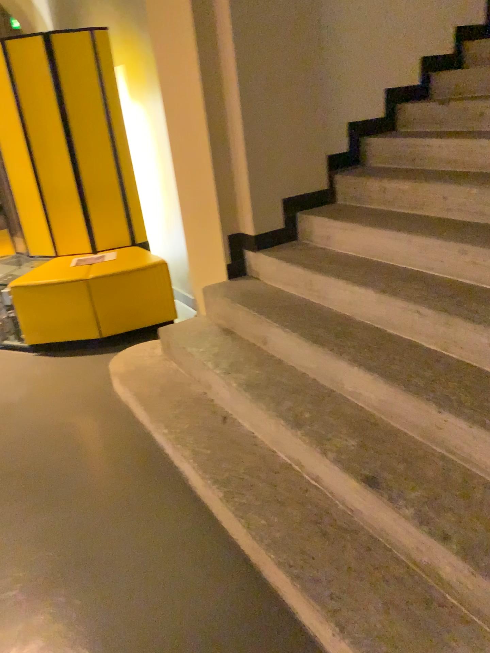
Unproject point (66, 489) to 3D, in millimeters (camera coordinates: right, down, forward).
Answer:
(-727, 698, 2221)

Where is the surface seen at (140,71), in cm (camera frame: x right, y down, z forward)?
(-71, -171, 373)

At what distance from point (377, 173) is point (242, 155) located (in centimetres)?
79

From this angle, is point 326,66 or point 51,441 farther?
point 326,66

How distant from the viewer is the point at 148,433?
98.8 inches

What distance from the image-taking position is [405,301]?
83.4 inches

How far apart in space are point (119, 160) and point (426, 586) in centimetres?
330

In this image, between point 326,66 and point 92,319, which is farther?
point 92,319

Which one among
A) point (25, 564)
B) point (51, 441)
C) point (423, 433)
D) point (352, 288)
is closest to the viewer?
point (423, 433)

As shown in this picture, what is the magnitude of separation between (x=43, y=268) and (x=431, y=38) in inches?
117

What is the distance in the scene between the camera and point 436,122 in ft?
10.3

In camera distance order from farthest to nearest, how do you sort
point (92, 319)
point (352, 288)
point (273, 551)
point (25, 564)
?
1. point (92, 319)
2. point (352, 288)
3. point (25, 564)
4. point (273, 551)

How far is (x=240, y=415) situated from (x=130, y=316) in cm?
155

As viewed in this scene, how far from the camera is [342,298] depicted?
244cm

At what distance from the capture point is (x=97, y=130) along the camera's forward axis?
3.71 metres

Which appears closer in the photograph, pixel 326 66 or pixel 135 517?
pixel 135 517

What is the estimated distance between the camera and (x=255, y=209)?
2.97 m

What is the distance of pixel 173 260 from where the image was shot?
3908 mm

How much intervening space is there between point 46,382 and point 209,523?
1636 mm

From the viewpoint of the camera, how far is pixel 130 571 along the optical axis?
1.80m

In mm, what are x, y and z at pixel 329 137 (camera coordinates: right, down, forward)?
(506, -1077, 3217)

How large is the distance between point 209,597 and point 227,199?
2.01m

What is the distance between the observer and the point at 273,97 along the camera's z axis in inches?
112
